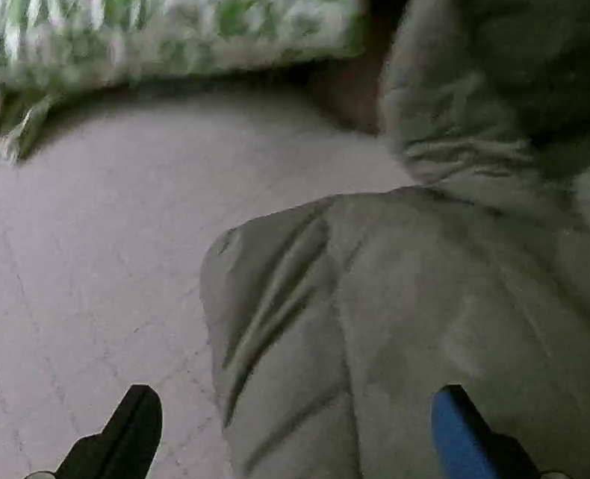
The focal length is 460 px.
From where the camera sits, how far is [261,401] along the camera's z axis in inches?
5.74

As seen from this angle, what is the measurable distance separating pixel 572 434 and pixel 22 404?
0.809ft

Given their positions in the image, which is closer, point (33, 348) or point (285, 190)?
point (33, 348)

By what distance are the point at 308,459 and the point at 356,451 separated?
0.015 meters

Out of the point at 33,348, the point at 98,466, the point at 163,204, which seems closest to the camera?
the point at 98,466

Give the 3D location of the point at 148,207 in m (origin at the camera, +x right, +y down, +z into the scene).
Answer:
(-0.099, -0.023, 0.300)

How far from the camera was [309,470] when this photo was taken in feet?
0.409

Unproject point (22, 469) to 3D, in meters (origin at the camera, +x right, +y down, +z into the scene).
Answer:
(-0.129, 0.106, 0.170)

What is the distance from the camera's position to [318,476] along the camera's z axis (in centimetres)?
12.3

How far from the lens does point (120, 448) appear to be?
0.081 m

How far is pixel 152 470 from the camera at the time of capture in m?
0.178

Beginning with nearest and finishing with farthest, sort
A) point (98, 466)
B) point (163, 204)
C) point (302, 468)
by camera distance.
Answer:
point (98, 466) < point (302, 468) < point (163, 204)

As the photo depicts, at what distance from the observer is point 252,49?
341mm

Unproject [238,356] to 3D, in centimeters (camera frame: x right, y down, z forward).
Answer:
(-2.0, 4.2, 16.2)

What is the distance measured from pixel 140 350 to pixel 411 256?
14.1cm

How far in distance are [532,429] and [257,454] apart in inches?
3.65

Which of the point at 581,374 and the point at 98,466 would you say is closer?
the point at 98,466

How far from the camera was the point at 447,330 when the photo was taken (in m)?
0.159

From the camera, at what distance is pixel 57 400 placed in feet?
0.651

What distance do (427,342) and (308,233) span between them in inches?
2.90

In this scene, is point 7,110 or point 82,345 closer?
point 82,345

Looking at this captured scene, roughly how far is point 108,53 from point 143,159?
4.24 inches

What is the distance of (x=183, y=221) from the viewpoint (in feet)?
0.953
